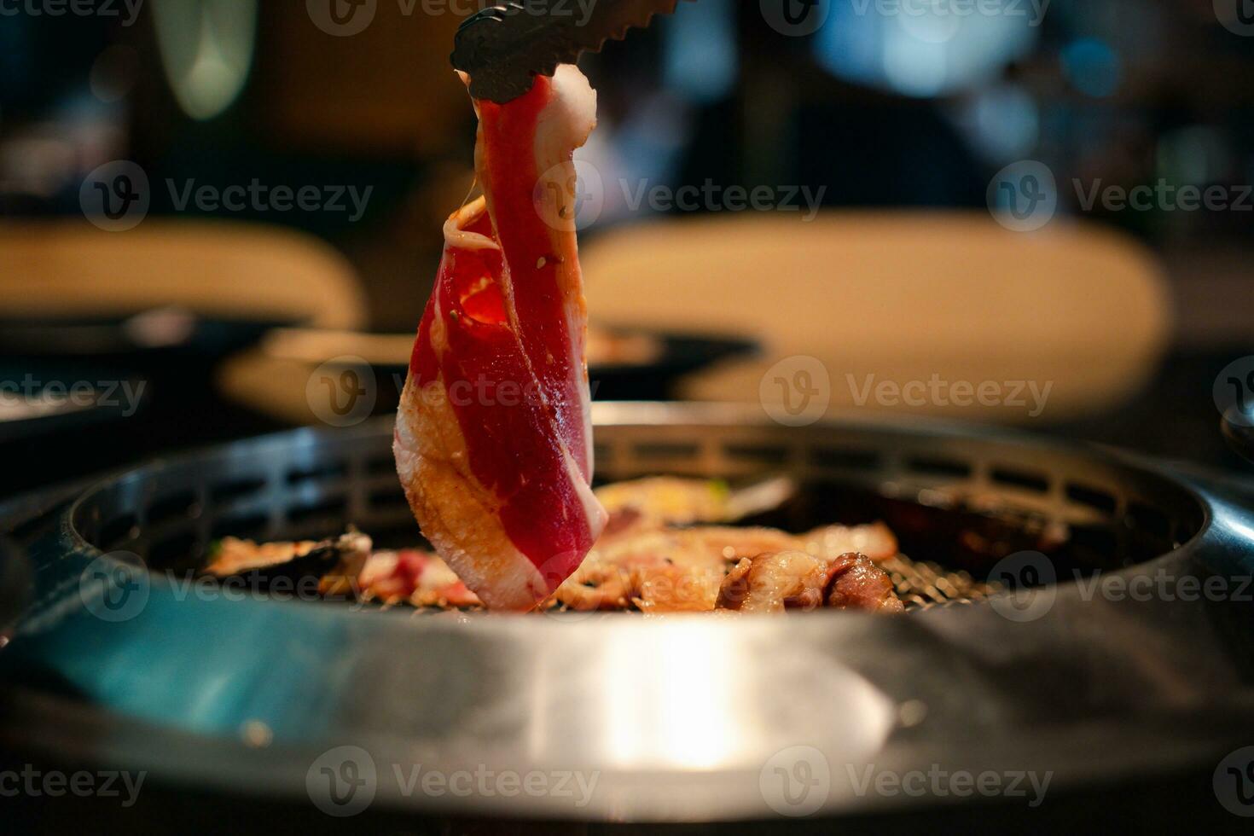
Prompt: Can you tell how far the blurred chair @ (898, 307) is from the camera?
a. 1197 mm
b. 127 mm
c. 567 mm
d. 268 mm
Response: a

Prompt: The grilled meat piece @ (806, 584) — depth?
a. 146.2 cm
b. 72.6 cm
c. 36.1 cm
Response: c

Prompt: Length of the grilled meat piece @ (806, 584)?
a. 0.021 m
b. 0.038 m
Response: b

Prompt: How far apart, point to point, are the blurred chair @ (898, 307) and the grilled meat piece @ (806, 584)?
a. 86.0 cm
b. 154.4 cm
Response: a

